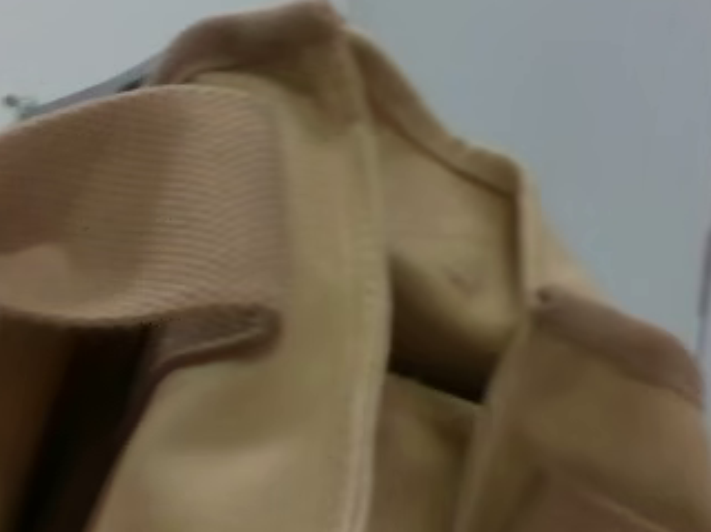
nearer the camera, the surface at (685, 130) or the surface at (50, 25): the surface at (685, 130)
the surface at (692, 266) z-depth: 757 millimeters
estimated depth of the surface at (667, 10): 758 millimeters
